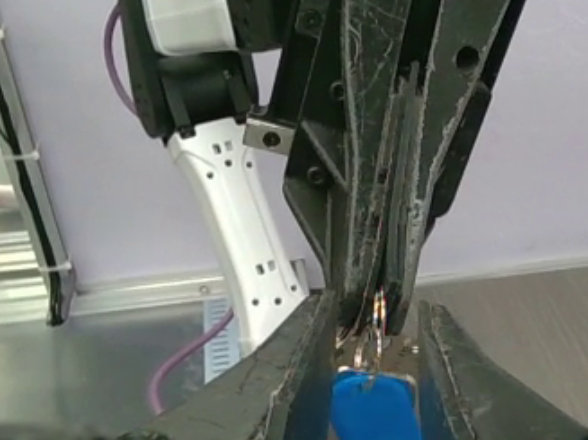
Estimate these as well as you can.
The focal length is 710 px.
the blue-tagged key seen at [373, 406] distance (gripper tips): 0.03 m
